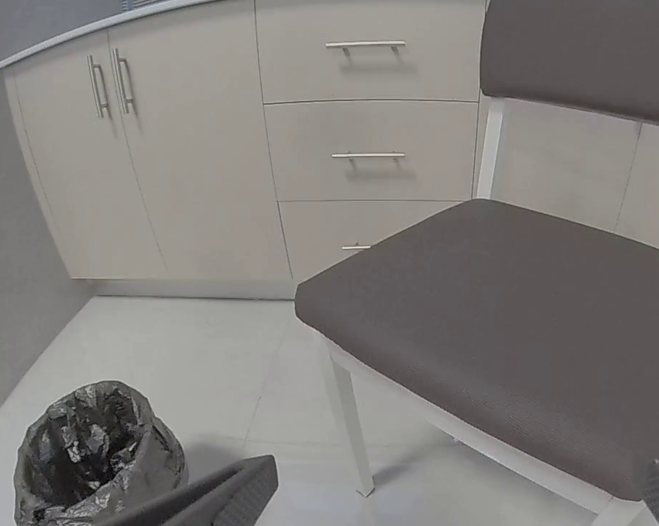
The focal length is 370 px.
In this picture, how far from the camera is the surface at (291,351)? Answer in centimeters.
It's about 93.9cm away.
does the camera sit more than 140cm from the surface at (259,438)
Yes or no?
no
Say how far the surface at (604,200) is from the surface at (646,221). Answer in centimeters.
Around 14.4cm, point to point.
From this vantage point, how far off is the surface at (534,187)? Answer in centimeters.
Maybe 73.1cm.
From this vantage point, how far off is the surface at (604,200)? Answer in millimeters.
I'd estimate 698mm.
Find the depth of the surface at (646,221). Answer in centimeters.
The camera is 69.0cm from the surface at (646,221).
